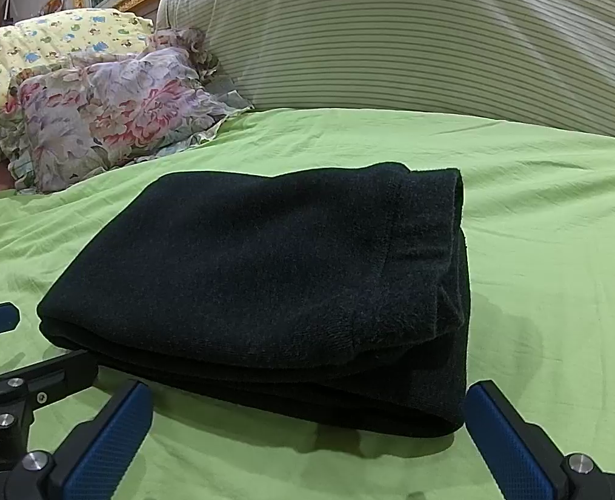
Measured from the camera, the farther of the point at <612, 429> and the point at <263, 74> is the point at <263, 74>.
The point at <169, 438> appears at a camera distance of 16.7 centimetres.
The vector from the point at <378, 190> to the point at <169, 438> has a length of 16.9 centimetres.
